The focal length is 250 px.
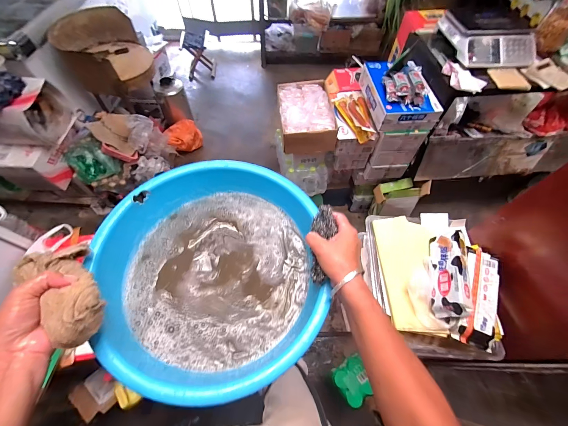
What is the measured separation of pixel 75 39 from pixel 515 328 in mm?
2382

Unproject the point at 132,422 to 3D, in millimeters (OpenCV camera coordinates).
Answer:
(-536, 739, 889)

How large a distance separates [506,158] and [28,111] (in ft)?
8.25

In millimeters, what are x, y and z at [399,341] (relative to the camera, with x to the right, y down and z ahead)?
(144, 160, 313)

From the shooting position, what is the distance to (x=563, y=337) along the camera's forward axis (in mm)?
652

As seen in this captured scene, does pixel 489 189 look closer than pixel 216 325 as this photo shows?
No

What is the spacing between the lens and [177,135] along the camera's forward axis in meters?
1.94

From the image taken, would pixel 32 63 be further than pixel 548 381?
Yes

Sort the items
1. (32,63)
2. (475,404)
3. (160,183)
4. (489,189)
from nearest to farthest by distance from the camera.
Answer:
(160,183) < (475,404) < (32,63) < (489,189)

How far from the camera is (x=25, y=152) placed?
1.36 metres

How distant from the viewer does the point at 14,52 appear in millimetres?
1235

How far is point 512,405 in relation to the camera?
1.584ft

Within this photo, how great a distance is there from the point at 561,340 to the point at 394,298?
1.428ft

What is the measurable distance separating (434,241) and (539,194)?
0.834ft

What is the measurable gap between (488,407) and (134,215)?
82.9cm

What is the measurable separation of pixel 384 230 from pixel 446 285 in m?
0.22

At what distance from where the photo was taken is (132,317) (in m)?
0.40

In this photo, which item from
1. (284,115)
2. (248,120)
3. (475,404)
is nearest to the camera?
(475,404)

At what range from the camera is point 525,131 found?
129.1 centimetres

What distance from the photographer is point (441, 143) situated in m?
1.31

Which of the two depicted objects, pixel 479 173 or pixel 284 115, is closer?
pixel 284 115

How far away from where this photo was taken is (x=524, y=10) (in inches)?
73.18

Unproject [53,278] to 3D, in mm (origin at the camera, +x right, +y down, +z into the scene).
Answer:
(-274, 78, 300)
